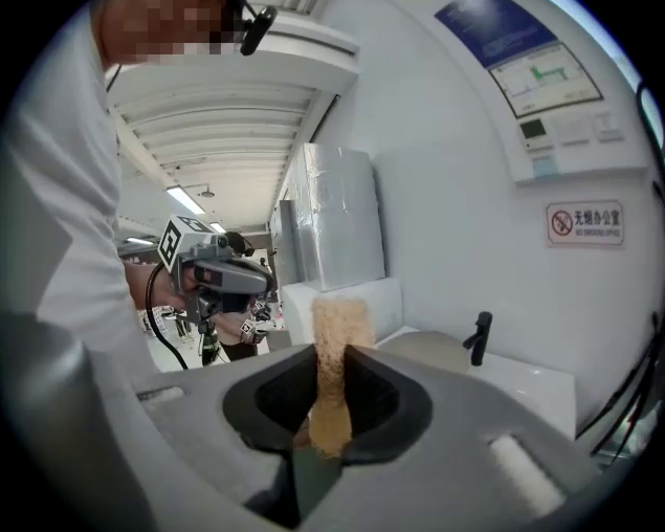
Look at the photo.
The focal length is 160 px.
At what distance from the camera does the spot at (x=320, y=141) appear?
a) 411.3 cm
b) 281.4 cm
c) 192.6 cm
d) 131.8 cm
d
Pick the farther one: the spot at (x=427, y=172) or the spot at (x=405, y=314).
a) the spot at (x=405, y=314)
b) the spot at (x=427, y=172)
a
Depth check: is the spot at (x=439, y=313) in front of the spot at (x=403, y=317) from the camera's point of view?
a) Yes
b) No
a
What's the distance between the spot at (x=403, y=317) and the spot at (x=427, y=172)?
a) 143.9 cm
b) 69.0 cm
b
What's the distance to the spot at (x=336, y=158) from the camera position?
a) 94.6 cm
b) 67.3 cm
b
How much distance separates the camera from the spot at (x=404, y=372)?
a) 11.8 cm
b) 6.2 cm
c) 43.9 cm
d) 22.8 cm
b
